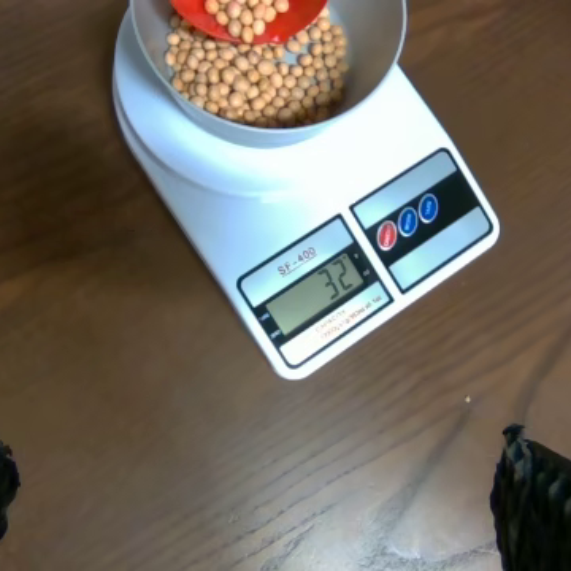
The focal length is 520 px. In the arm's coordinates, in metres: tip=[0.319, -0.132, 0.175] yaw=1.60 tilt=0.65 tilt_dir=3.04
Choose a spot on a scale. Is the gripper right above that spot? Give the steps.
Scale: pixel (224, 208)
Going straight down, the gripper lands at: (221, 413)
Offset right in the image ≈ -0.002 m
Offset up in the image ≈ 0.104 m
Image right, in the arm's axes = (cos(yaw), sin(yaw)) = (cos(1.60), sin(1.60)) = (-0.029, 1.000)
Image up, in the arm's axes = (-sin(yaw), cos(yaw)) = (-1.000, -0.029)
Move = offset right · image right + offset up · image up = -0.002 · (-0.029, 1.000) + 0.104 · (-1.000, -0.029) = (-0.104, -0.005) m
New position = tip + move = (0.319, -0.132) + (-0.104, -0.005) = (0.215, -0.137) m
Length of the move = √((-0.104)² + (-0.005)²) = 0.104 m
Lined up (within 0.02 m)? 0.104 ≥ 0.02, so no
